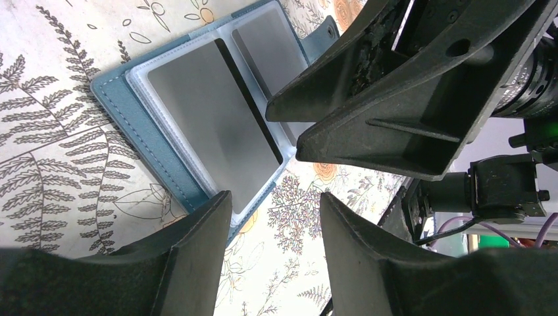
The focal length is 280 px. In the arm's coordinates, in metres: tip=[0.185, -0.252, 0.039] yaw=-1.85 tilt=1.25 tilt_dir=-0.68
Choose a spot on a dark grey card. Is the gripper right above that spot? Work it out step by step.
Dark grey card: pixel (211, 126)
Spot straight below the gripper: (245, 198)
Error right in the image ≈ -0.027 m
Error up in the image ≈ 0.036 m
Image right, in the arm's axes = (cos(yaw), sin(yaw)) = (cos(-1.85), sin(-1.85)) = (-0.276, -0.961)
Image up, in the arm's axes = (-sin(yaw), cos(yaw)) = (0.961, -0.276)
Move = error right × image right + error up × image up = -0.027 × (-0.276, -0.961) + 0.036 × (0.961, -0.276) = (0.042, 0.016) m
Goal = tip + move = (0.185, -0.252) + (0.042, 0.016) = (0.227, -0.236) m
Distance to move = √(0.042² + 0.016²) = 0.045 m
Lined up (within 0.02 m)? 0.045 ≥ 0.02, so no
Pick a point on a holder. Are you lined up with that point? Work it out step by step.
Holder: pixel (131, 126)
Spot straight below the gripper: (245, 198)
Error right in the image ≈ -0.067 m
Error up in the image ≈ 0.027 m
Image right, in the arm's axes = (cos(yaw), sin(yaw)) = (cos(-1.85), sin(-1.85)) = (-0.276, -0.961)
Image up, in the arm's axes = (-sin(yaw), cos(yaw)) = (0.961, -0.276)
Move = error right × image right + error up × image up = -0.067 × (-0.276, -0.961) + 0.027 × (0.961, -0.276) = (0.044, 0.057) m
Goal = tip + move = (0.185, -0.252) + (0.044, 0.057) = (0.229, -0.195) m
Distance to move = √(0.044² + 0.057²) = 0.072 m
Lined up (within 0.02 m)? 0.072 ≥ 0.02, so no
